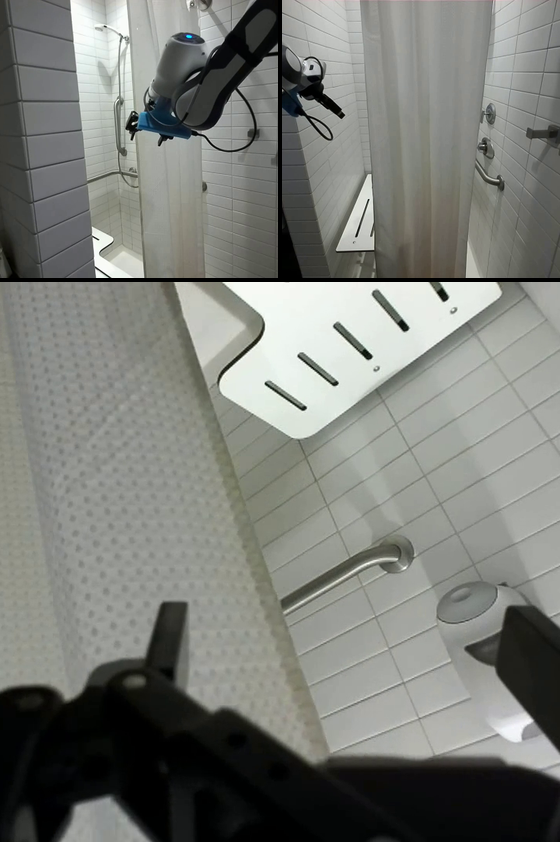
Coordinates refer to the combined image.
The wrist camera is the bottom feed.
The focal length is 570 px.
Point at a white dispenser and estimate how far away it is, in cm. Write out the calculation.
Position in the image: (481, 663)
Edge pixels: (480, 581), (493, 729)
Size in the image = sqrt((493 - 480)^2 + (729 - 581)^2) = 149 px
Actual size: about 25.3 cm
Distance from the camera = focal length * actual size / size in the image = 570 * 25.3 / 149 = 96.8 cm
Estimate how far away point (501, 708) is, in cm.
95.3
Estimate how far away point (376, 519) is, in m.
1.297
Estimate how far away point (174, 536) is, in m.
0.309
